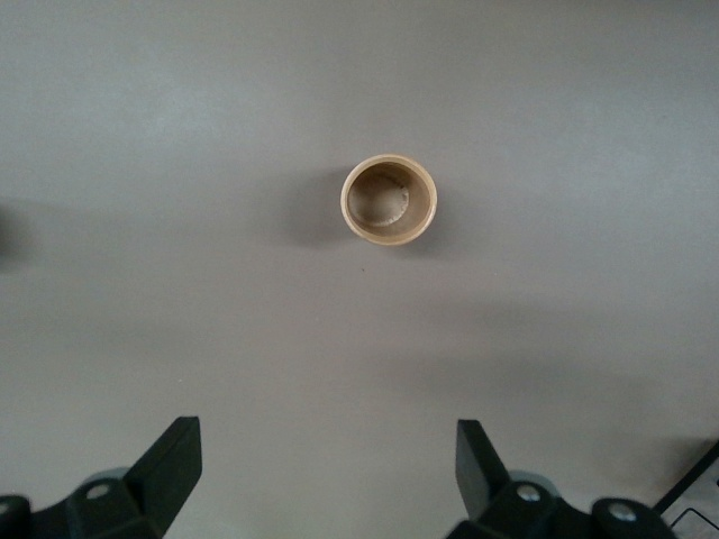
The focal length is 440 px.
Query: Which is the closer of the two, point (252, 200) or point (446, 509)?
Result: point (252, 200)
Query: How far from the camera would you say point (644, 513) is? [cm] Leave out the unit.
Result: 9.4
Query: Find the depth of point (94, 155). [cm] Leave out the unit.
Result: 48.5
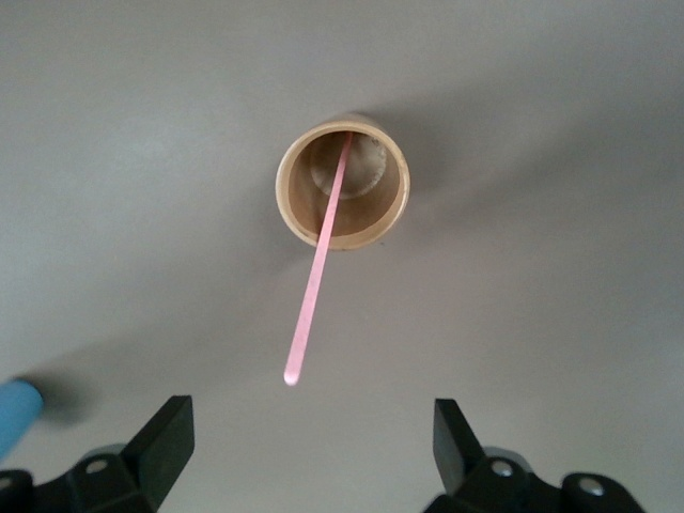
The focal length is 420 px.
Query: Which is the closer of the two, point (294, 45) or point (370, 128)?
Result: point (370, 128)
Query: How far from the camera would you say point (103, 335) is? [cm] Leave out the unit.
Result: 45.7
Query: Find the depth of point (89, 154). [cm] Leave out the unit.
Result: 38.1
